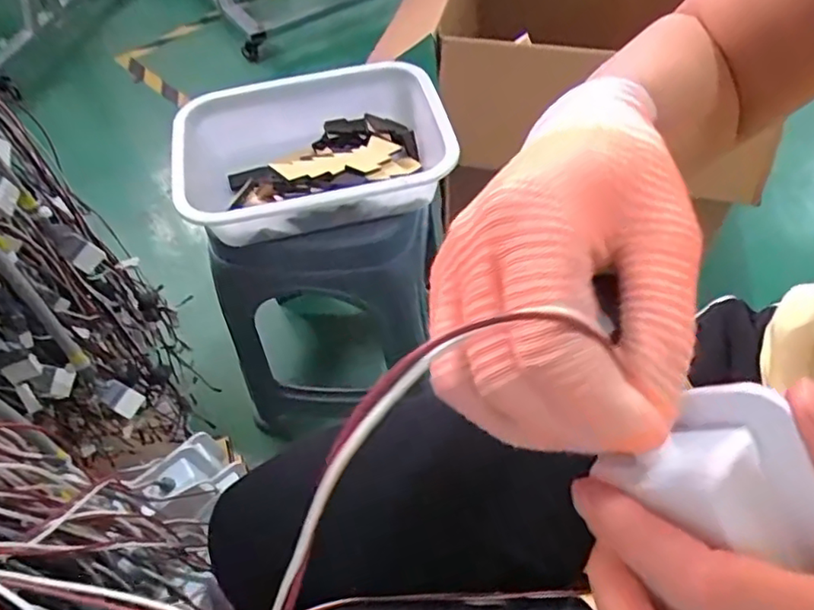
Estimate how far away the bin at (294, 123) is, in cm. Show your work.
Endpoints: (170, 182), (452, 126)
Physical size ~ 36.2 cm
Apparent size = sqrt((452 - 170)**2 + (182 - 126)**2) = 288 px
Focal length ~ 600 px
Depth = focal length * physical size / apparent size = 600 * 36.2 / 288 = 75.4 cm
